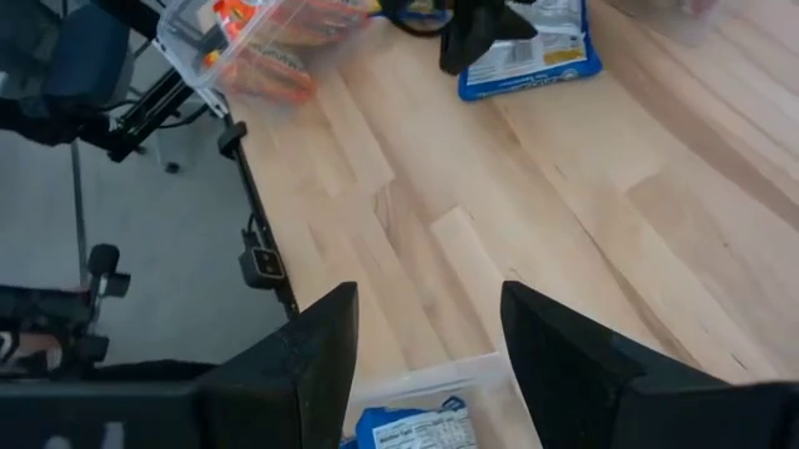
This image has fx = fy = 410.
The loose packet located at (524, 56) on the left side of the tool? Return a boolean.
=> false
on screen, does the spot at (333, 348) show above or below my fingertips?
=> below
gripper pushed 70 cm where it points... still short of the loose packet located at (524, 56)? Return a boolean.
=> false
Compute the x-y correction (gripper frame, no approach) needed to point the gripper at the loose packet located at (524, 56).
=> right: 12.8 cm; up: 7.5 cm
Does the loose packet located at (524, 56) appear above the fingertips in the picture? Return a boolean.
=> true
